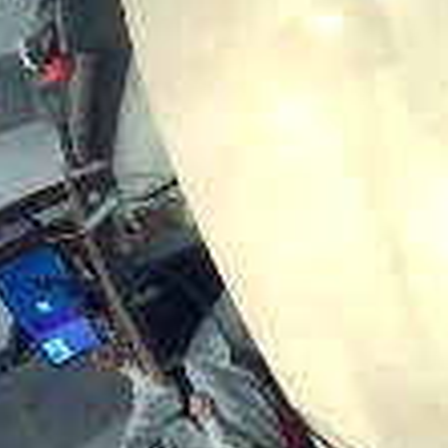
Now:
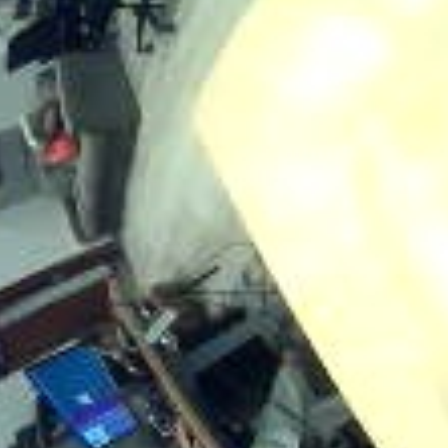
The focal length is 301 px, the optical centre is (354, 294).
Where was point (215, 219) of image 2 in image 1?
hidden
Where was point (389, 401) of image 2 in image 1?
[224, 202]
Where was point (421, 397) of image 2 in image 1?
[249, 175]
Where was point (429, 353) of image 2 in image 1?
[245, 81]
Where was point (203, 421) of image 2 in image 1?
[134, 320]
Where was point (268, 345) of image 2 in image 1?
hidden
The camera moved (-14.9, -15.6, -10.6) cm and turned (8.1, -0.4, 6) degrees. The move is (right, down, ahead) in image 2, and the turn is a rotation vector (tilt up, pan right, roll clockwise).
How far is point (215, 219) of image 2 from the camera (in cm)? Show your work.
Match in image 1: hidden, so can't triangulate
Depth by eye ≈ 174.5 cm
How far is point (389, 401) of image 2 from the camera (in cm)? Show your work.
Match in image 1: (224, 202)
Lens distortion: too large to triangulate
Depth by eye ≈ 34.0 cm
